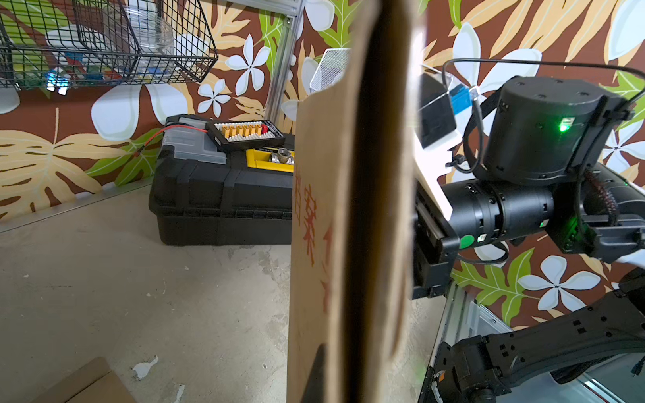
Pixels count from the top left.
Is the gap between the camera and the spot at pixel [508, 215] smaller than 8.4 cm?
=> no
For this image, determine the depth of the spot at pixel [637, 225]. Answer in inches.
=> That's 7.3 in.
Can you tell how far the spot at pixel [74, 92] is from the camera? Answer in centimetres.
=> 48.0 cm or so.
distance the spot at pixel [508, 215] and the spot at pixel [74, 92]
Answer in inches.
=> approx 25.8 in
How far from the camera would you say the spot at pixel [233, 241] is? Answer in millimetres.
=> Somewhere near 579 mm.
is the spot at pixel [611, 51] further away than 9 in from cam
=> yes
